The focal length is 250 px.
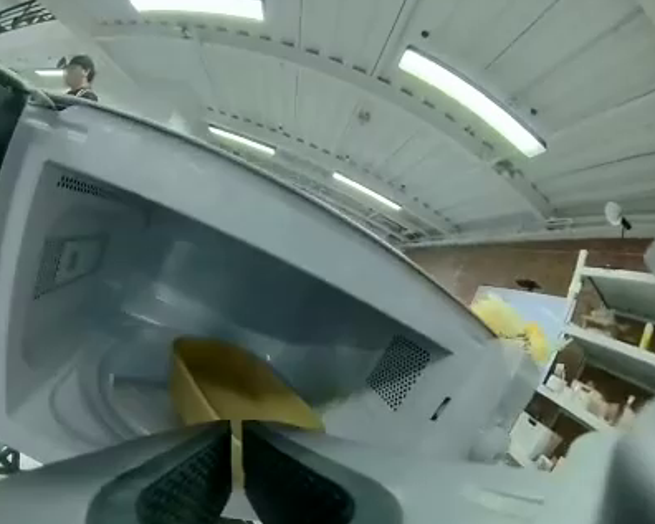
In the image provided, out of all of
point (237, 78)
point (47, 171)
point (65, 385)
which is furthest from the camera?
point (237, 78)

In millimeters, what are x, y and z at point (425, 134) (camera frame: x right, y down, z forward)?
(1173, -1445, 2882)

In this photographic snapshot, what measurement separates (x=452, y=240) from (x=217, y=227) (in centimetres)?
488.5

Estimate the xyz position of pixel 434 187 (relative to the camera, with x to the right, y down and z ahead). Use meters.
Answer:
(1.623, -1.118, 3.893)

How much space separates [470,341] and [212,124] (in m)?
4.80

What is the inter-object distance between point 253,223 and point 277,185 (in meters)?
0.02

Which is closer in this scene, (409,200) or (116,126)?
(116,126)

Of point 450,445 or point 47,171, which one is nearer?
point 47,171

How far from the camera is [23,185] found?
5.9 centimetres

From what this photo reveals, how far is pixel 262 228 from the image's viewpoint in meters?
0.11

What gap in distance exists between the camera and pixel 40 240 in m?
0.08

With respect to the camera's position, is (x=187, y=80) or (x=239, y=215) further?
(x=187, y=80)

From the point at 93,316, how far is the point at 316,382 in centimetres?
29.1

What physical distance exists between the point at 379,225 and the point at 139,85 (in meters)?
5.38

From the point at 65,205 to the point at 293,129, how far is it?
14.409 feet

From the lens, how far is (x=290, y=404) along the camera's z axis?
0.751 feet

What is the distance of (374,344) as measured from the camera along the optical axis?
248 millimetres

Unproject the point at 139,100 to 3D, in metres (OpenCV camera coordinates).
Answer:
(-2.585, -2.672, 2.841)

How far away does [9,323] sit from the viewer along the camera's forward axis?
0.06m

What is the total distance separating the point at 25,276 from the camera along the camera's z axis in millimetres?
69

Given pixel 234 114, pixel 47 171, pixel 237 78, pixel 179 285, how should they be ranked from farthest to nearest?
1. pixel 234 114
2. pixel 237 78
3. pixel 179 285
4. pixel 47 171

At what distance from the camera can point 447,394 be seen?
0.19 meters

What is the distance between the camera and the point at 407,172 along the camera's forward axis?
3.86 m
